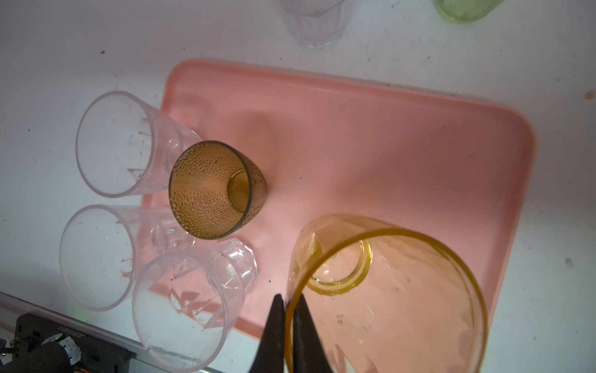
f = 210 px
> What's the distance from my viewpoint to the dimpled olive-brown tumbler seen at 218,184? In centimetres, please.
Around 22.8 centimetres.
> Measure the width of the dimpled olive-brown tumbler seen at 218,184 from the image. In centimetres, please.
Looks like 7.4 centimetres.
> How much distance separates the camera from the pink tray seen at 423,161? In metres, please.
It's about 0.203 metres away.
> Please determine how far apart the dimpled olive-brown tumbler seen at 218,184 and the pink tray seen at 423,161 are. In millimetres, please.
My estimate is 210 millimetres.
